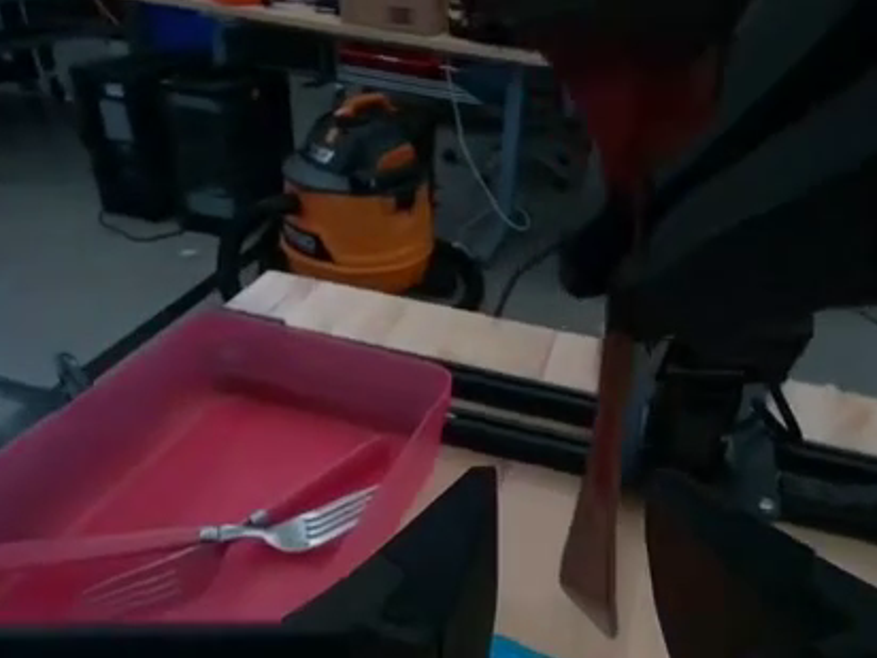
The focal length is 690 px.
[request] From the wrist camera view, how far is the red fork handle seen at (20, 554) from the fingertips?
A) 8.0 centimeters
B) 17.2 centimeters
C) 36.9 centimeters
D) 3.8 centimeters
[reply] C
[request] distance from fingertips to the red tray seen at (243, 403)?
A) 89.6 centimeters
B) 43.6 centimeters
C) 10.3 centimeters
D) 21.2 centimeters
[reply] B
